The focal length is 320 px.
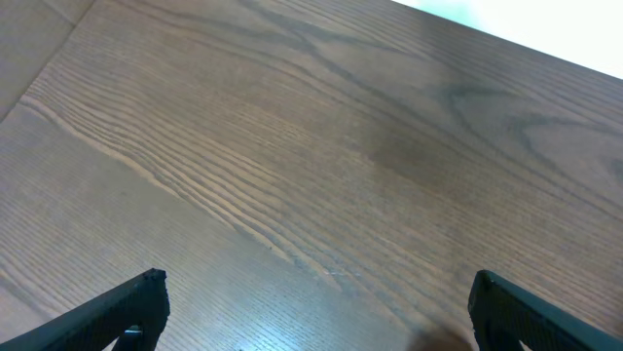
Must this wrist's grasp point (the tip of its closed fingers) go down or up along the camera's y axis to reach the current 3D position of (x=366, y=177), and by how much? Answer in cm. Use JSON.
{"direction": "up", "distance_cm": 3.2}

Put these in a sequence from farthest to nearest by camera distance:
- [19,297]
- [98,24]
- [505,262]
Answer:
[98,24]
[19,297]
[505,262]

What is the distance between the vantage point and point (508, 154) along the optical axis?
0.348 meters

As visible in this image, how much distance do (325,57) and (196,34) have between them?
0.617ft

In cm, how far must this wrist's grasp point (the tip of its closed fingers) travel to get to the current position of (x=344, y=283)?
25.5

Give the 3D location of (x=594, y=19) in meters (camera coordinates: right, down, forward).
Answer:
(0.327, -0.181, 0.365)

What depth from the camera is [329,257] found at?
34.3cm

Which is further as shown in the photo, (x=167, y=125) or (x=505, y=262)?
(x=167, y=125)

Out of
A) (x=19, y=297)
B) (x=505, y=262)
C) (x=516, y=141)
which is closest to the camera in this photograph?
(x=505, y=262)

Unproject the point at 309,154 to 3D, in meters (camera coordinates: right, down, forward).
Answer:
(-0.005, -0.026, 0.376)

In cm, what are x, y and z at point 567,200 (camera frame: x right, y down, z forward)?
(26.7, 2.5, 32.9)

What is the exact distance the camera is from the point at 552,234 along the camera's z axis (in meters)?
0.323

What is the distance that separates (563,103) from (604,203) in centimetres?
11.6

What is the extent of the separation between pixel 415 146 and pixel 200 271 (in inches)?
11.14

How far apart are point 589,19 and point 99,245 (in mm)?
638

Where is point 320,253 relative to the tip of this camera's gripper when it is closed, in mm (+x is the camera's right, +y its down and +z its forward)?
(9, 51, 250)

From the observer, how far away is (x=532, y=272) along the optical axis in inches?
12.44

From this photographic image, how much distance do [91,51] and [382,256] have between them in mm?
492

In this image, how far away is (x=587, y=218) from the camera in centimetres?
32.2

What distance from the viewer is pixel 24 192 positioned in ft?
1.339

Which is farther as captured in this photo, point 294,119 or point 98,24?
point 98,24

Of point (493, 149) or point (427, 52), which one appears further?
point (427, 52)

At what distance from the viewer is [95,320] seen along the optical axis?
0.067m

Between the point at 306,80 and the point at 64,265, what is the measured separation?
0.370 m

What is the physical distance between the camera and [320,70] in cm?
40.2

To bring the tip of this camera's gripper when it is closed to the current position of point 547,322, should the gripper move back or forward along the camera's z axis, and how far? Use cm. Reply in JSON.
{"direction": "back", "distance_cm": 3.0}

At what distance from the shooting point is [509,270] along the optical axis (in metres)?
0.319
